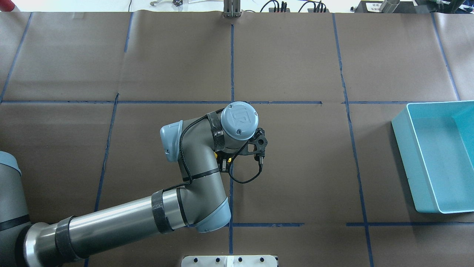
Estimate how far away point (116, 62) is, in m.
0.948
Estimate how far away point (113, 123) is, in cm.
86.2
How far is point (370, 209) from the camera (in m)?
0.776
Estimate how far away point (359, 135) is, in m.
0.858
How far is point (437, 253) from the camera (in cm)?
73.6
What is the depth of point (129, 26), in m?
1.004
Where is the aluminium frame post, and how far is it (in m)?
(231, 8), 0.992 m
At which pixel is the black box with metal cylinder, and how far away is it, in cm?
(373, 6), 109.9 cm
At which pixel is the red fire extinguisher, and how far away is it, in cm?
(5, 5), 114.1 cm
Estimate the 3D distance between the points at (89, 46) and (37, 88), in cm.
23.0
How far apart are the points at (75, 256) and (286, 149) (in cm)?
60.8
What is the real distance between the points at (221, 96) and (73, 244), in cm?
59.9
